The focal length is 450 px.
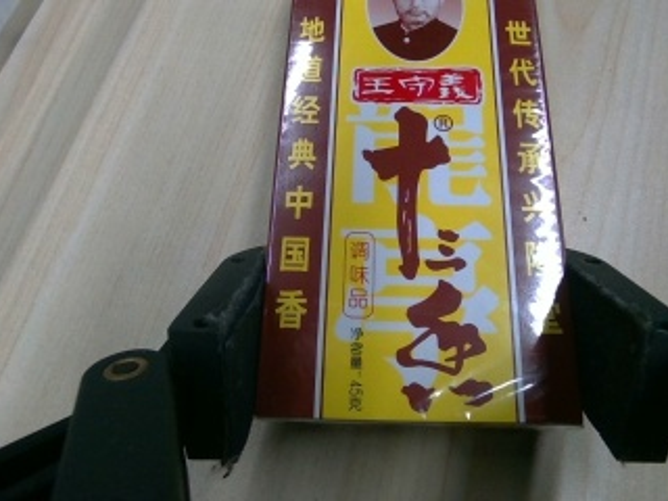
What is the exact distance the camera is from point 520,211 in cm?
7.9

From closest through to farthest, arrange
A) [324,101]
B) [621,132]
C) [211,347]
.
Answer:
[211,347]
[324,101]
[621,132]

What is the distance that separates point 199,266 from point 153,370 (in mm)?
54

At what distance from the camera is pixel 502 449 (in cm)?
9.8

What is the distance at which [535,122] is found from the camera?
0.274ft

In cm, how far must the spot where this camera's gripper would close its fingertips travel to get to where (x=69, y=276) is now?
8.4

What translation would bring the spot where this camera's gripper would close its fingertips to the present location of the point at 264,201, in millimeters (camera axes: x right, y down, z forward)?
(-37, -20, 7)

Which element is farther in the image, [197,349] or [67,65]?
[67,65]

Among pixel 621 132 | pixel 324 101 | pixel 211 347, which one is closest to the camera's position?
pixel 211 347

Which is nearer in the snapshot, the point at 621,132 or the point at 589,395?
the point at 589,395

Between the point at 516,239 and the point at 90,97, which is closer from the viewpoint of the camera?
the point at 516,239

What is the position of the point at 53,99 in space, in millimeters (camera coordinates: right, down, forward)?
(-79, -43, 133)

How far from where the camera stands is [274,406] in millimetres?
74

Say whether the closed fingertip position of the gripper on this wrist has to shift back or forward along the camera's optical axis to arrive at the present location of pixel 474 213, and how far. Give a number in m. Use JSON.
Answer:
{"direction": "back", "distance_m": 0.033}

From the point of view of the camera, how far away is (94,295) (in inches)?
4.54

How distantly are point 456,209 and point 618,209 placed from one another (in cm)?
6.1

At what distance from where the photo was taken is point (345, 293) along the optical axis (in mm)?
78

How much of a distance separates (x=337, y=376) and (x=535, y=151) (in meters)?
0.054

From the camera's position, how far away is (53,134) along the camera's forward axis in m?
0.130

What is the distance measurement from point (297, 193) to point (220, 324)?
0.098ft

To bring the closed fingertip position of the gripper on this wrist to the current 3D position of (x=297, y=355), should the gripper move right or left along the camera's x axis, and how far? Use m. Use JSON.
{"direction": "left", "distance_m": 0.025}

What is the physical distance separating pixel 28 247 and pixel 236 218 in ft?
0.174

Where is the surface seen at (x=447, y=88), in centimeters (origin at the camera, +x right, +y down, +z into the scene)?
(2.2, -3.1, 8.6)

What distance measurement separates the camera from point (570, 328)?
0.240 ft

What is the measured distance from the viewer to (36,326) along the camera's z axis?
0.374 feet

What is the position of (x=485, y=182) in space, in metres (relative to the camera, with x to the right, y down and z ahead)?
(0.028, -0.012, 0.081)

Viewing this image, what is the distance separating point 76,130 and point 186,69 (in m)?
0.034
